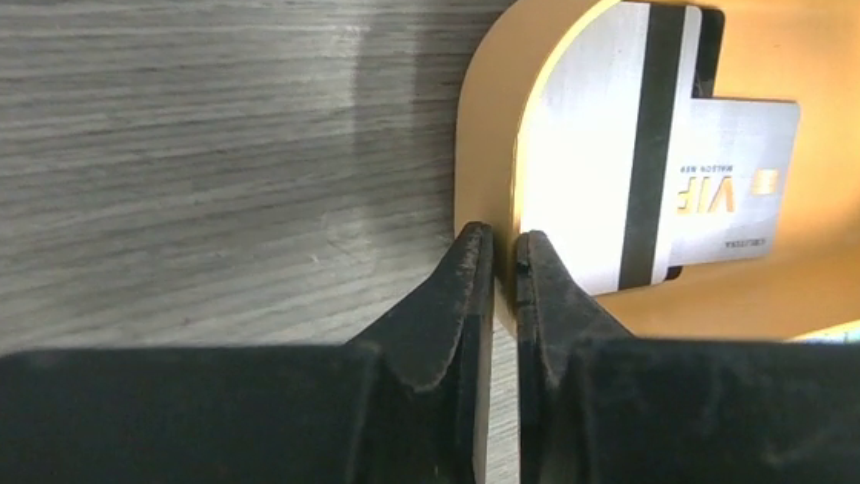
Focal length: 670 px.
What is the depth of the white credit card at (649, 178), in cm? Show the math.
True span ≈ 8.4 cm
Edge pixels: (627, 287), (686, 8)
Span in the image = √((686 − 627)² + (287 − 8)²) = 285 px
Distance from the camera = focal length × true span ÷ span in the image = 670 × 8.4 ÷ 285 = 19.7 cm
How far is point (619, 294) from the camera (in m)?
0.20
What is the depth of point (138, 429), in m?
0.03
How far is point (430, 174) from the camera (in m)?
0.17
